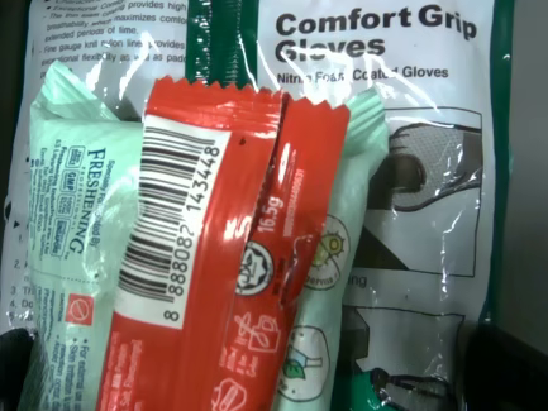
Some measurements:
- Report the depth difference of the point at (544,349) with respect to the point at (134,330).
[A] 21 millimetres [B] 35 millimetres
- B
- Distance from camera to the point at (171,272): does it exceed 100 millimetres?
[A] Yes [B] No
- B
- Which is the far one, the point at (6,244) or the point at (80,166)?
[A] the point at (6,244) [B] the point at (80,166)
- A
